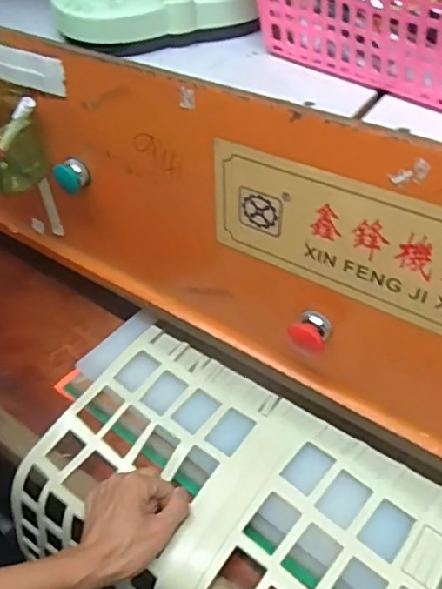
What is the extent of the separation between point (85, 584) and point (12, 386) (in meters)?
0.328

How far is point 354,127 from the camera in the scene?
0.411 m

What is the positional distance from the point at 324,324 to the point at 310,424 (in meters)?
0.152

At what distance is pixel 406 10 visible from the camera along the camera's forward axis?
1.281 feet

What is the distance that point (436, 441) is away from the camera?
1.892 feet

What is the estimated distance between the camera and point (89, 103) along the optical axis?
563mm

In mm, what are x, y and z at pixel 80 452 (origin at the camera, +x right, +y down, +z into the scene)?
(-167, 183, 644)

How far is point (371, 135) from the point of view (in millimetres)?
405

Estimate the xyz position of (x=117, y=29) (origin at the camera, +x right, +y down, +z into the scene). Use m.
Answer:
(-0.101, -0.256, 0.514)

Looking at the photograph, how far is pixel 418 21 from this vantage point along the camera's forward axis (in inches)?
15.42

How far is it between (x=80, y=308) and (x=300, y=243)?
452mm

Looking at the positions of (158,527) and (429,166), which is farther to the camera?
(158,527)

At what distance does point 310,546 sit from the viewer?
572mm

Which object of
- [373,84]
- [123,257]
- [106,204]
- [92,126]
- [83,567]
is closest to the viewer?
[373,84]

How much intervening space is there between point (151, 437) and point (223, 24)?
459 millimetres

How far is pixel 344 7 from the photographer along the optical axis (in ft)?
1.389

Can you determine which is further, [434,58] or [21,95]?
[21,95]

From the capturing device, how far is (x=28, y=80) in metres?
0.592

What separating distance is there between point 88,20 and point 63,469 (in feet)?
1.580

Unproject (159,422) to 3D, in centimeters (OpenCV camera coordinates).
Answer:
(-7.6, 14.9, 66.2)

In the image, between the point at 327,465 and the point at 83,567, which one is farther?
the point at 327,465

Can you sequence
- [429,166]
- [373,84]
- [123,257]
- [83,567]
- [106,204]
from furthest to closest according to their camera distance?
[123,257], [106,204], [83,567], [373,84], [429,166]

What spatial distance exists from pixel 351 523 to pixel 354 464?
64 mm
